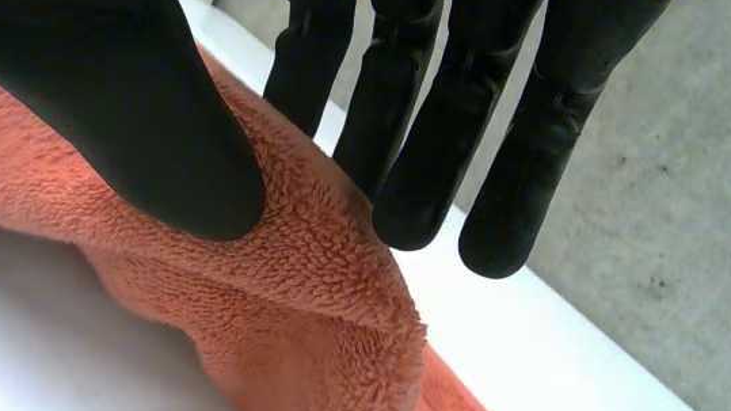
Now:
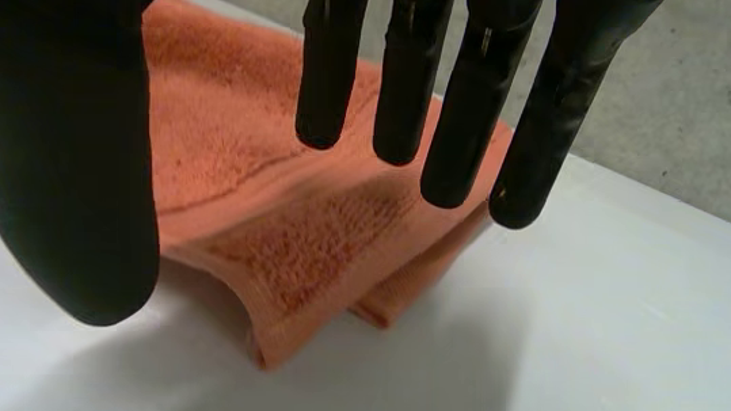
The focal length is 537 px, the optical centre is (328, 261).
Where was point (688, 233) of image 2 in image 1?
out of view
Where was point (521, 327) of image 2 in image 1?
out of view
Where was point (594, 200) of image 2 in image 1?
out of view
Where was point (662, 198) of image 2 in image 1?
out of view
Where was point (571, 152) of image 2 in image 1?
[685, 402]
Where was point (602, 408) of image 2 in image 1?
out of view
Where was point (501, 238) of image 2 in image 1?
out of view
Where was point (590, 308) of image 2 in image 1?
out of view
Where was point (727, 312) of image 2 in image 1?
out of view
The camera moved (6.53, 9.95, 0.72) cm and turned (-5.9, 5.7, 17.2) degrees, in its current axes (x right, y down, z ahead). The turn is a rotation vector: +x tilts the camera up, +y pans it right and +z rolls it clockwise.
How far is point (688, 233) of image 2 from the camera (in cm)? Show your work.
Same point in image 1: out of view, so can't triangulate
Depth ≈ 47.6 cm
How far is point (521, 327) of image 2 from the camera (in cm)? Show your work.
Same point in image 1: out of view, so can't triangulate
Depth ≈ 32.2 cm
